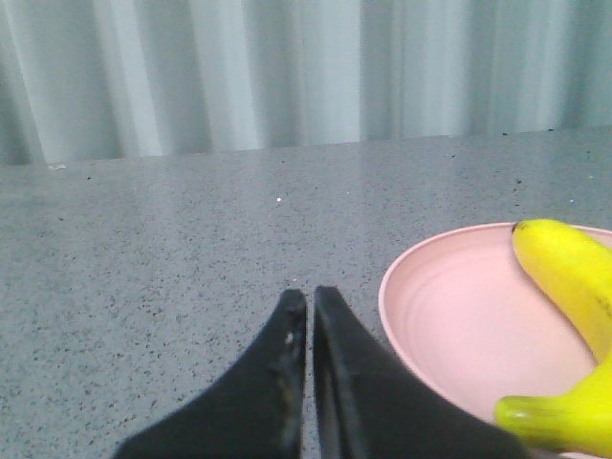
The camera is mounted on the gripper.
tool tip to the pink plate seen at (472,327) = 20.3 cm
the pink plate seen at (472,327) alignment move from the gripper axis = right by 10.3 cm, then down by 9.6 cm
